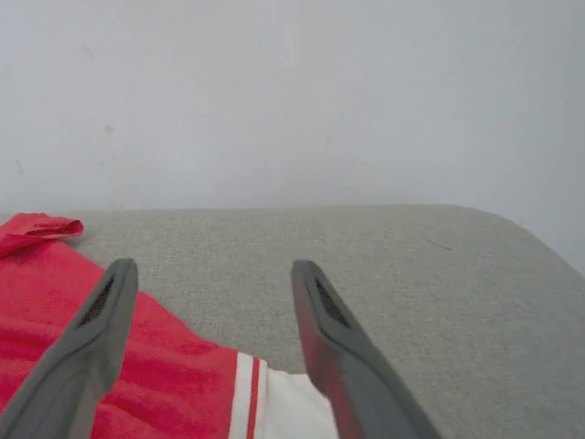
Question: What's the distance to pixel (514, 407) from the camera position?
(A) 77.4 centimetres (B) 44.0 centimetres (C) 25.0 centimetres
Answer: (C)

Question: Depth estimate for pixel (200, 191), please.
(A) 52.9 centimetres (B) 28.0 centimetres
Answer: (A)

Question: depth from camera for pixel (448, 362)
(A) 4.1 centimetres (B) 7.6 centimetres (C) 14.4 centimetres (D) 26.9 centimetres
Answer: (D)

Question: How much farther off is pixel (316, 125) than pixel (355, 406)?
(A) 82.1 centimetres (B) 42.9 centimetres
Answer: (B)

